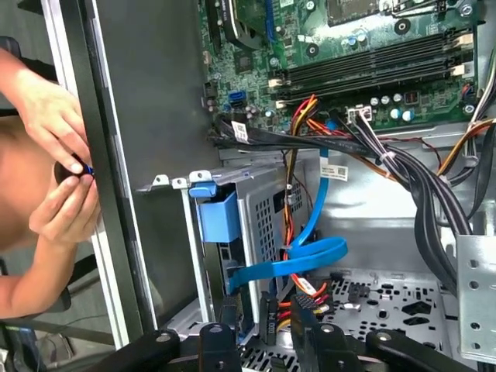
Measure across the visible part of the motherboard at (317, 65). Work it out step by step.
Actual size: about 24.7 cm
Edges: (204, 65), (477, 65)
Size in pixels = 477 - 204 = 273 px
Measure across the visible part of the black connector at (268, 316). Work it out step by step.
Actual size: about 2.5 cm
Edges: (268, 293), (268, 345)
Size in pixels = 345 - 293 = 52 px
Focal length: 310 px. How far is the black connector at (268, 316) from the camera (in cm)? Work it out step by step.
Distance from the camera = focal length * actual size / size in pixels = 310 * 2.5 / 52 = 14.9 cm
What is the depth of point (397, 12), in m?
0.245
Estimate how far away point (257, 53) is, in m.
0.308
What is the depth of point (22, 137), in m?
0.701
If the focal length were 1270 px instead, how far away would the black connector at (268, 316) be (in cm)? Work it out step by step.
Distance from the camera = focal length * actual size / size in pixels = 1270 * 2.5 / 52 = 61.1 cm
